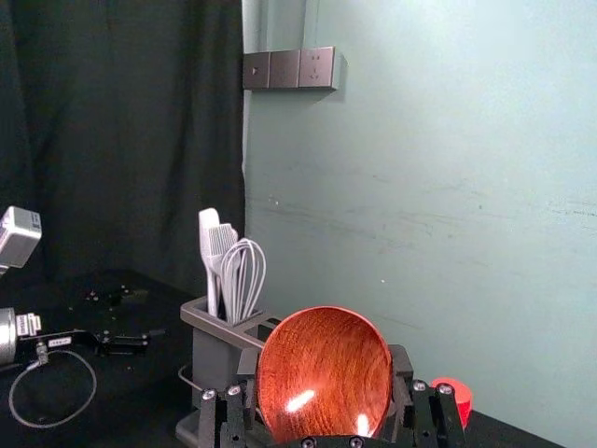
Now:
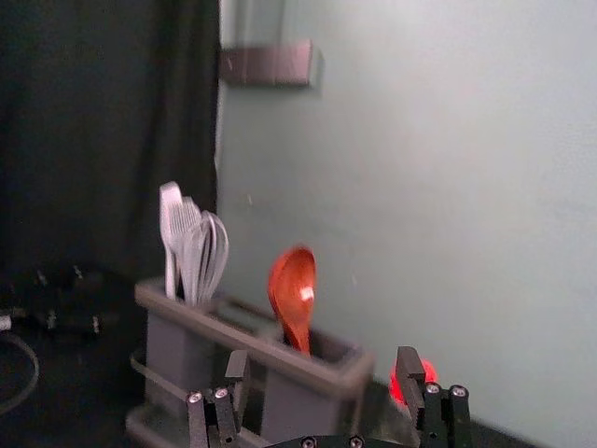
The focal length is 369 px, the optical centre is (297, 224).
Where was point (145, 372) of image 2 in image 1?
[192, 385]
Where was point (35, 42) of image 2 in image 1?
[72, 65]
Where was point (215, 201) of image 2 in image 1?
[243, 205]
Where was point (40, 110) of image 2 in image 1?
[78, 129]
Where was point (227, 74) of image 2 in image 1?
[251, 81]
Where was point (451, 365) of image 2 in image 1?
[484, 365]
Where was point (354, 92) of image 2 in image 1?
[379, 95]
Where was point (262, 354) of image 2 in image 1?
hidden
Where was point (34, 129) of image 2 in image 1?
[74, 147]
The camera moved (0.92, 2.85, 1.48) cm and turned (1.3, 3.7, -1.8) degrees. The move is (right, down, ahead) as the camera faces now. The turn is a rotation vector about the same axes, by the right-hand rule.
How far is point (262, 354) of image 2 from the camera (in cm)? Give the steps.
In image 1: hidden, so can't triangulate
Depth by eye ~ 28.1 cm
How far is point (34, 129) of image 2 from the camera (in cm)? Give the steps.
In image 1: (74, 147)
Lens distortion: small
Corrected for the turn = (74, 147) rotated by (-1.3, -3.7, 1.8) degrees = (44, 145)
Parallax in y = 145 - 129 = 16 px
Pixels from centre = 145 - 224 = -79 px
Depth = (focal length * move down - pixels from centre * move ahead) / parallax = (369 * 2.85 - (-79) * 1.48) / 16 = (1051.65 - (-116.92)) / 16 = 1168.57 / 16 = 73.0 cm
